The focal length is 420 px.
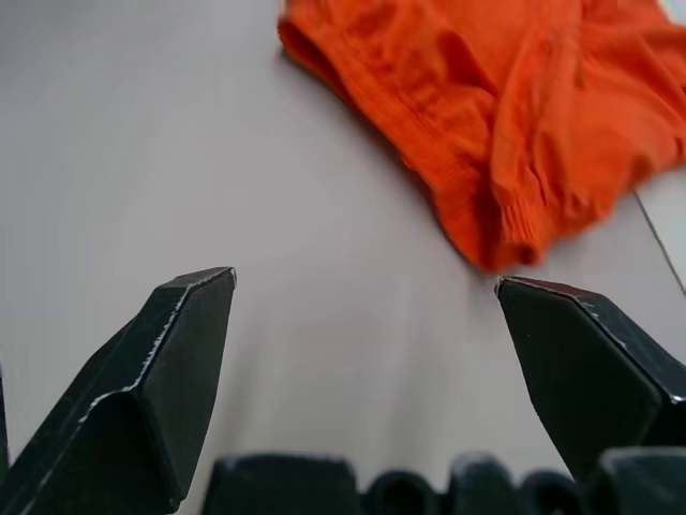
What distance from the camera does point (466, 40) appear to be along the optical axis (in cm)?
21.2

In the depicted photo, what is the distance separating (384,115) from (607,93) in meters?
0.123

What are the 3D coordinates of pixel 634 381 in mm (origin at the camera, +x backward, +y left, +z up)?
(-59, -41, -17)

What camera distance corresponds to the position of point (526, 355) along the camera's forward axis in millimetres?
88

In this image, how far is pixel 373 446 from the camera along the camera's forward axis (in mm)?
164

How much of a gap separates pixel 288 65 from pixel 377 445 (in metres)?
0.199

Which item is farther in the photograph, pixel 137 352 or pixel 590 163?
pixel 590 163

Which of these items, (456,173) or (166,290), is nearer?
(166,290)

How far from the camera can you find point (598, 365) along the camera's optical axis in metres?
0.065

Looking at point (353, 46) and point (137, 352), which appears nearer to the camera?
point (137, 352)

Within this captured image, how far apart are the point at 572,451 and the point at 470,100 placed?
17.8cm

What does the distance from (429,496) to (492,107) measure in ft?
0.641

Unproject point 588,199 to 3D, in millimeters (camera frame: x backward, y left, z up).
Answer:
(-188, -113, 26)

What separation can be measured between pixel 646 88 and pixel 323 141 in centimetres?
18.1

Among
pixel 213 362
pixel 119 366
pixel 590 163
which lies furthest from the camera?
pixel 590 163

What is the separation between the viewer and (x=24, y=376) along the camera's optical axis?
0.510 ft

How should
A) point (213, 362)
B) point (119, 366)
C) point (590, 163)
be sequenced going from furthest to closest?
point (590, 163) > point (213, 362) > point (119, 366)

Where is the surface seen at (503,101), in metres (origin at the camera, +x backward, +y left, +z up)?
(-0.204, -0.080, 0.076)

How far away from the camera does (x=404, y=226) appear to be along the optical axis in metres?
0.214

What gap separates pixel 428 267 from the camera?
206 mm

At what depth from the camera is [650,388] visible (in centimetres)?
5.6

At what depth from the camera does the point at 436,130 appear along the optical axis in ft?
0.684

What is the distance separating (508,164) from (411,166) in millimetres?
45
